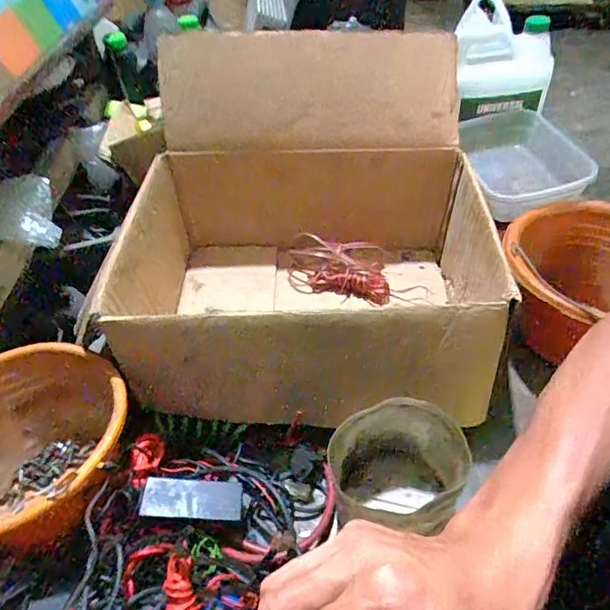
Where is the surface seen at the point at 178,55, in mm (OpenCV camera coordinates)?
(-200, -396, 779)

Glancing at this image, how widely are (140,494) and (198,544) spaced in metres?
0.088

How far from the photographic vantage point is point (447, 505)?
0.497 metres

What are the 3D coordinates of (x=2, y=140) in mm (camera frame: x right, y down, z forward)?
(-421, -230, 683)

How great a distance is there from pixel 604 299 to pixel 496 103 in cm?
37.8

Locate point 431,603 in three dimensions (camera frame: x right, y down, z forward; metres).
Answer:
(0.051, 0.120, 0.198)

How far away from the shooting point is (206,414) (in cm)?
63.4

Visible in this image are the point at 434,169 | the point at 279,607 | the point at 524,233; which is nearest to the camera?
the point at 279,607

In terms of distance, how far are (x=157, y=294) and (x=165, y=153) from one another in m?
0.231

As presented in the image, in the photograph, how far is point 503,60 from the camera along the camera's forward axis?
83.7 cm

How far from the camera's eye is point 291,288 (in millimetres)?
875

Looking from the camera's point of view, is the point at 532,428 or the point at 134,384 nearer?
the point at 532,428

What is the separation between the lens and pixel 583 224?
0.730 meters

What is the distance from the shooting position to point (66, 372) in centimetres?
70.2

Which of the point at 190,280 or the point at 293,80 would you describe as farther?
the point at 190,280

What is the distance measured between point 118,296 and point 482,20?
2.505 ft

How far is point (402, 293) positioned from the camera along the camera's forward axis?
82.6 centimetres

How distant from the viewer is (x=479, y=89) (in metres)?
0.849

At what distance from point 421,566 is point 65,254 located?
2.660 feet

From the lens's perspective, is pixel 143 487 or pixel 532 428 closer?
pixel 532 428

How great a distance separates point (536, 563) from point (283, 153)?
0.741m

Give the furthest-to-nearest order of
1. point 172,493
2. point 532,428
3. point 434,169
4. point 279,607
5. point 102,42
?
point 102,42
point 434,169
point 172,493
point 532,428
point 279,607

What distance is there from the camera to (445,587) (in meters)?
0.210
